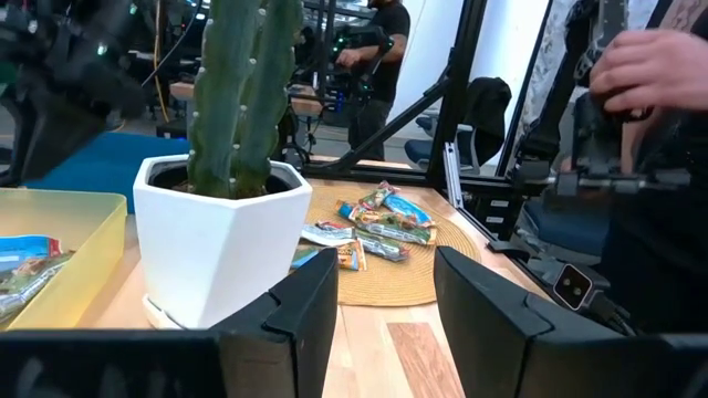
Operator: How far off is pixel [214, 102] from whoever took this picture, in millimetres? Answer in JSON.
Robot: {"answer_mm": 260}
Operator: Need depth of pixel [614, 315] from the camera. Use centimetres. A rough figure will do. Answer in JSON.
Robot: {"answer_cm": 40}
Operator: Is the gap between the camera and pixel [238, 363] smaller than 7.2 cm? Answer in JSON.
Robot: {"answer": true}
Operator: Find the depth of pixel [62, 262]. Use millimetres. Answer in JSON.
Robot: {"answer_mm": 359}
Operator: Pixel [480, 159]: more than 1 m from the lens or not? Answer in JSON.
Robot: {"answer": true}
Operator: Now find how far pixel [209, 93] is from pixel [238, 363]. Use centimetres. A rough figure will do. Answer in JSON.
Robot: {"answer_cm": 26}
